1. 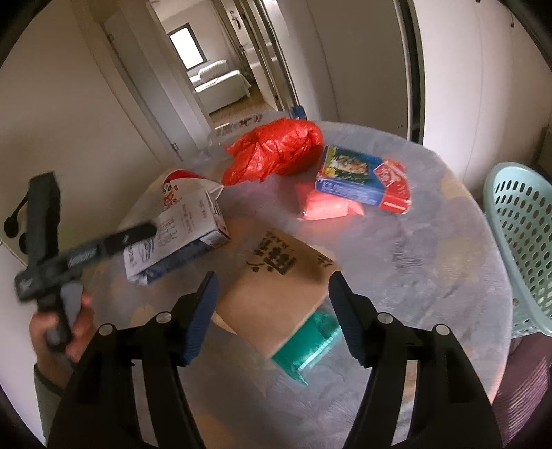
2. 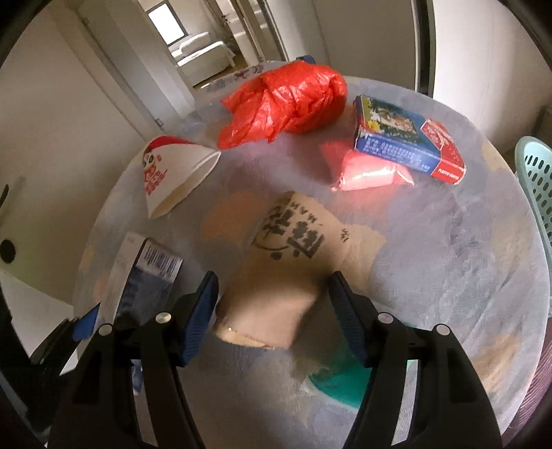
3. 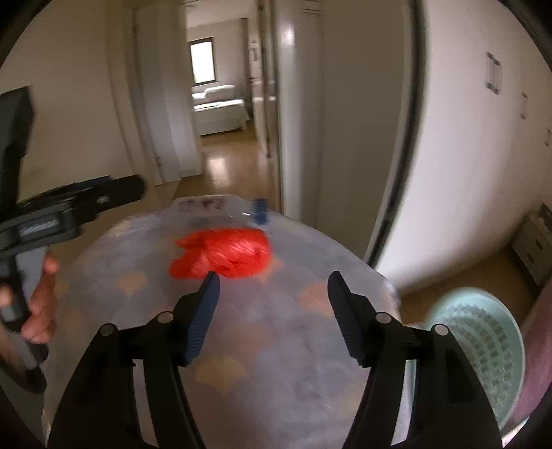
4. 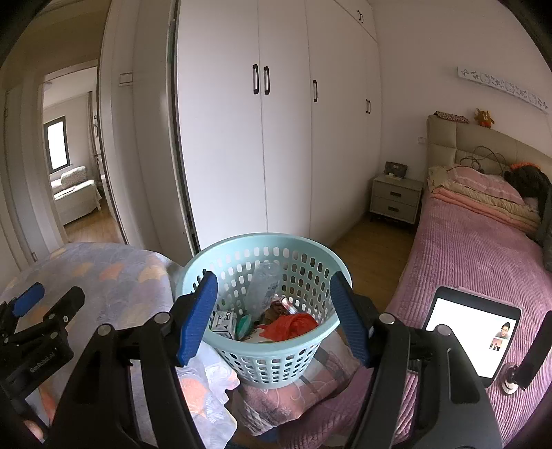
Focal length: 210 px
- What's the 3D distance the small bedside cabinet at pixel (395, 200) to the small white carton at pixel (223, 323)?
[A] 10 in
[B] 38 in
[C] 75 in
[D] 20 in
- [C]
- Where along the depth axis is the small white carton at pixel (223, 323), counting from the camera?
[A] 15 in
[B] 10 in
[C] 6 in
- [A]
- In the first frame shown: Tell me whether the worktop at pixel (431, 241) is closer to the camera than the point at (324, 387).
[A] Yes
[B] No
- [B]
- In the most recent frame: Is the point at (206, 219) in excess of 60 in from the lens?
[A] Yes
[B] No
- [B]
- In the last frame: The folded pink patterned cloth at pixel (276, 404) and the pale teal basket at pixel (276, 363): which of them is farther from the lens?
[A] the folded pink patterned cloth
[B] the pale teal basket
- [A]
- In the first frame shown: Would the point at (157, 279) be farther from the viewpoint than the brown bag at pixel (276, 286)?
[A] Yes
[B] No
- [A]
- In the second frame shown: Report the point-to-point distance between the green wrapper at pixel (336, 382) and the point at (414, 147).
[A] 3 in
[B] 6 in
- [B]
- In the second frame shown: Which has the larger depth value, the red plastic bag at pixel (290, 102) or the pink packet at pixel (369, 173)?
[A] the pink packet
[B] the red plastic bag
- [B]
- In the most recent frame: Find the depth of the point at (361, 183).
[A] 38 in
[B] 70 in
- [B]
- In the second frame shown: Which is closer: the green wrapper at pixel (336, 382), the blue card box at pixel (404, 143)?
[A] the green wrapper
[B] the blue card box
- [A]
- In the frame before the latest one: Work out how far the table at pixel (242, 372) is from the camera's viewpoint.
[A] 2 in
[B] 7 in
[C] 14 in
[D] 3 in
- [B]
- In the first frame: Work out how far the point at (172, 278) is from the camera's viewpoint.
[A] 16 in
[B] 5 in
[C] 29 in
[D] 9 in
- [D]
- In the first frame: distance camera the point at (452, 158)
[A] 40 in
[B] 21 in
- [B]
